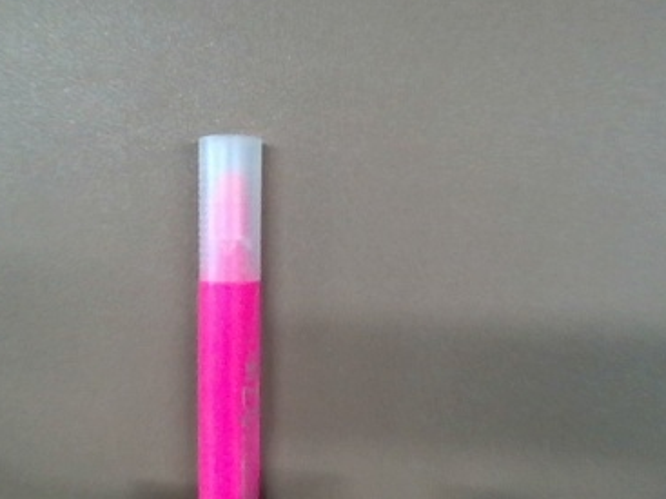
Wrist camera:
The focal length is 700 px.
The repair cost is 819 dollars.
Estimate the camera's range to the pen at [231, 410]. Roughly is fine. 17 cm
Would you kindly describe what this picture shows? A bright pink pen or highlighter with a translucent cap lies against a plain grey-brown surface.
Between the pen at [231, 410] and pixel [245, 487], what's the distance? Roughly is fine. 2 cm
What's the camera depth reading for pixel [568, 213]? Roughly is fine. 18 cm
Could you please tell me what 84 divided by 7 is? 84 divided by 7 is 12.
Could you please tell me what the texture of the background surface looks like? Fine and slightly grainy
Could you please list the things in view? A capped pink pen, a grey-brown surface
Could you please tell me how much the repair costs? 819 dollars
